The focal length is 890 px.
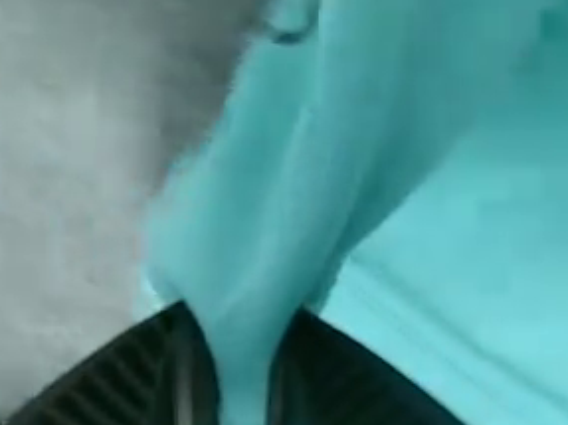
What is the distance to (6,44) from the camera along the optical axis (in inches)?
7.29

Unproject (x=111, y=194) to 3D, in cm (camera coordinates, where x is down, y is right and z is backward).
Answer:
(-0.4, -3.7, -19.2)

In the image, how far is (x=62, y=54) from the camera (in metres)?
0.18

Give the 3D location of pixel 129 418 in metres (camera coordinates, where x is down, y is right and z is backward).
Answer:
(0.024, -0.018, -0.105)

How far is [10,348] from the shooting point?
21.0 cm

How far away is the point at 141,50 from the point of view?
0.591 feet

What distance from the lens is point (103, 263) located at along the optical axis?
0.650 feet

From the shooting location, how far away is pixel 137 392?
0.359ft

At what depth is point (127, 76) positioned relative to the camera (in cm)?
18.3

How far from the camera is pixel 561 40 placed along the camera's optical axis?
0.16 meters

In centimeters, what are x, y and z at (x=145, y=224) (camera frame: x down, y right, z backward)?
(0.3, -3.0, -19.3)

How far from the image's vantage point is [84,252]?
0.650ft
